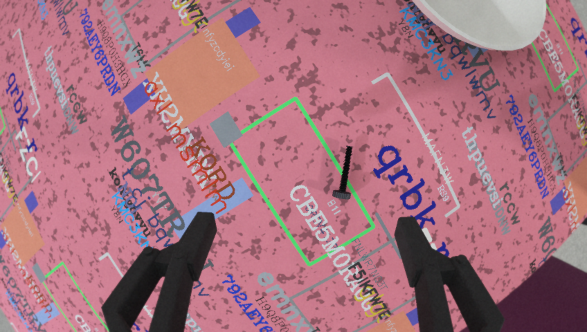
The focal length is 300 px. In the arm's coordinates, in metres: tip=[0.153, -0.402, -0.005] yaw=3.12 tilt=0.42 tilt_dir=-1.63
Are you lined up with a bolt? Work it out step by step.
Bolt: at (344, 177)
Where the gripper would land: (305, 201)
Error right in the picture ≈ 0.025 m
Error up in the picture ≈ 0.018 m
Picture right, in the arm's axes = (cos(yaw), sin(yaw)) = (cos(3.12), sin(3.12)) = (-1.000, 0.022)
Picture up, in the arm's axes = (-sin(yaw), cos(yaw)) = (-0.022, -1.000)
Move = error right · picture right + error up · picture up = 0.025 · (-1.000, 0.022) + 0.018 · (-0.022, -1.000) = (-0.025, -0.017) m
Goal = tip + move = (0.153, -0.402) + (-0.025, -0.017) = (0.128, -0.419) m
Length of the move = √((-0.025)² + (-0.017)²) = 0.030 m
Lined up (within 0.02 m)? 0.030 ≥ 0.02, so no
